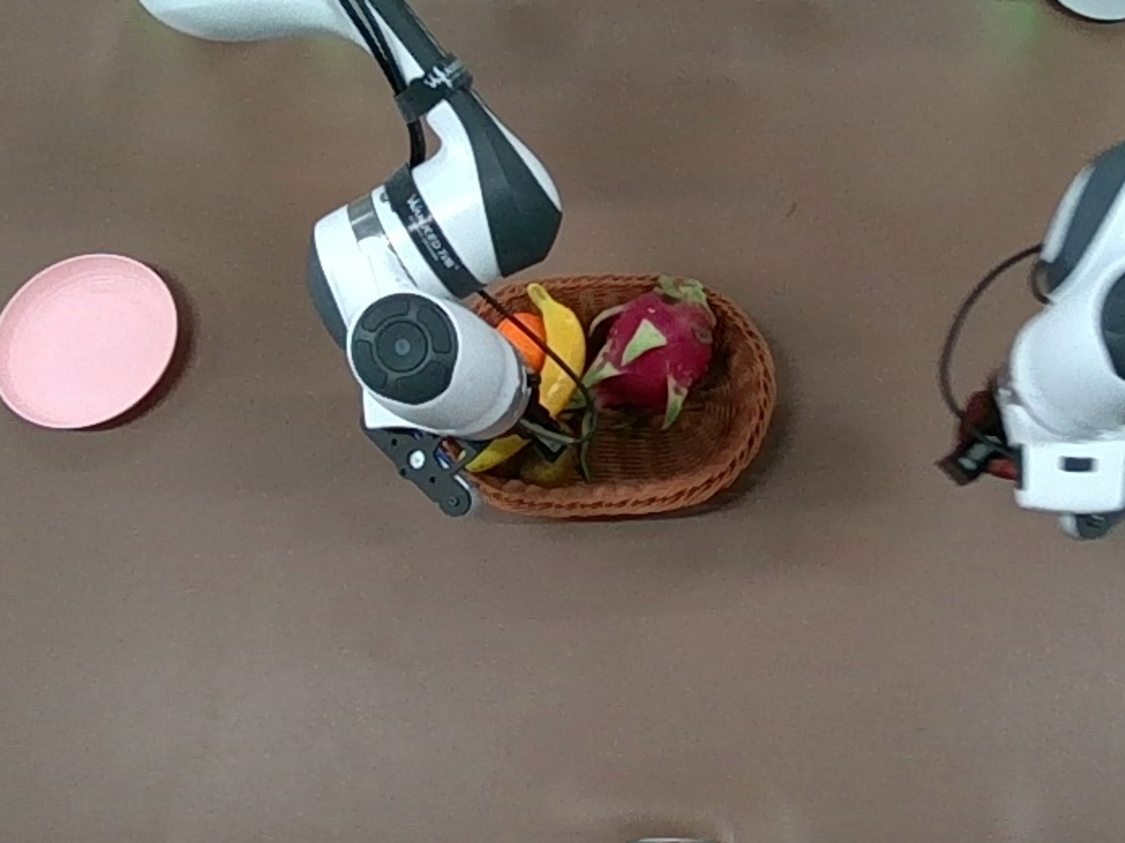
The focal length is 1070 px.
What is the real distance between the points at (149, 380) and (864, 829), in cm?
84.7
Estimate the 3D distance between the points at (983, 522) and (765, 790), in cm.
33.5
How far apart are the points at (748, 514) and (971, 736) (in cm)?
29.3
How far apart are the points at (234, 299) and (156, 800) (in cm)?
50.6
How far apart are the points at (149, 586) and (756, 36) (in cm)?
89.6
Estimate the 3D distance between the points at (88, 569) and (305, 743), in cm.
28.8
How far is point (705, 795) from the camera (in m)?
0.981
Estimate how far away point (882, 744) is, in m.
0.997
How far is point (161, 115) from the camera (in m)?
1.254
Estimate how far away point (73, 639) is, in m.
1.044
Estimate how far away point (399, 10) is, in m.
0.688
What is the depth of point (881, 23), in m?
1.292
